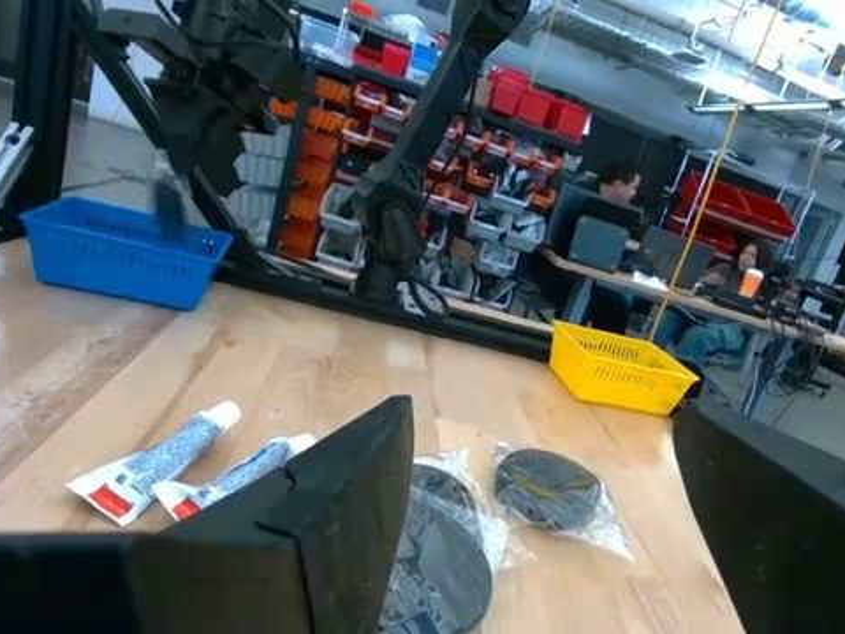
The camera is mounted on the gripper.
Q: Coming at the white tube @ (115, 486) from the side opposite the gripper: is that from the right or left in the image?
A: left
Q: Suppose a hand presses on the camera-view right side of the white tube and shoves it sideways; will the white tube go away from the gripper or toward the gripper?
A: away from the gripper
